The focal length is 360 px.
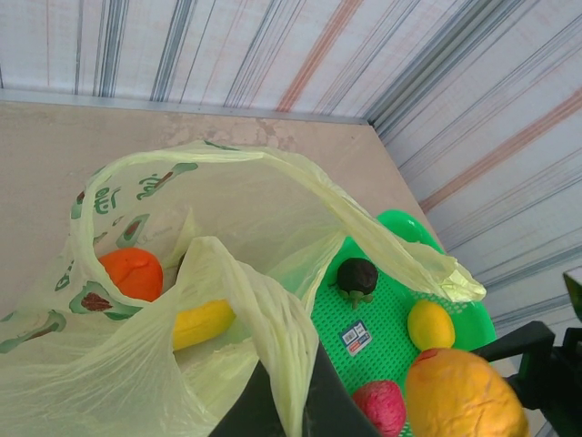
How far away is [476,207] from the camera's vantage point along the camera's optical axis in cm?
76.7

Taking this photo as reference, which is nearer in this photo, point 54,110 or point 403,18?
point 54,110

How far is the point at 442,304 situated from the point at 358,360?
0.187 meters

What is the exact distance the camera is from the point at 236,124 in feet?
2.109

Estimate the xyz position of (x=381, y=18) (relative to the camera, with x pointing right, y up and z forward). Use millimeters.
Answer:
(173, 363, 646)

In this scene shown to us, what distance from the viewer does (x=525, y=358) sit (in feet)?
0.807

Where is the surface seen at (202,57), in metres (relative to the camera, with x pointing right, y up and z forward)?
(-0.137, 0.255, 0.567)

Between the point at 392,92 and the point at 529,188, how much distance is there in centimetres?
37.3

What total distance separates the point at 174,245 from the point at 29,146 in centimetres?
21.7

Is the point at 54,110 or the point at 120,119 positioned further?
the point at 120,119

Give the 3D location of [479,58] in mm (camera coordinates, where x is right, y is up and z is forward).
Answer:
(399, 327, 728)

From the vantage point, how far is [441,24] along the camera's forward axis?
723mm

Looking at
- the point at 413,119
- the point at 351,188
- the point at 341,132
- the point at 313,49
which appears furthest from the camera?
the point at 413,119

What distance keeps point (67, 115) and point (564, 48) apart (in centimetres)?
82.1

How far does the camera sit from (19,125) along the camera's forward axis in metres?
0.441

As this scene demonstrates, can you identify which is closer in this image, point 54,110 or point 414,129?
point 54,110

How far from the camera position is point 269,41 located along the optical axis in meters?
0.592

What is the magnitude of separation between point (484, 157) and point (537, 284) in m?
0.276

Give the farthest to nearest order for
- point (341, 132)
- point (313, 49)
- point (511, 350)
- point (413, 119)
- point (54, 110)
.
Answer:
point (413, 119) → point (341, 132) → point (313, 49) → point (54, 110) → point (511, 350)

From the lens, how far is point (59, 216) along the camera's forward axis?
0.409 metres

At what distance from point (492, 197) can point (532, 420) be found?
0.421m

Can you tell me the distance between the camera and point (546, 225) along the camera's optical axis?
2.199 feet

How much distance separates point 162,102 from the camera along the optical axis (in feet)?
1.976
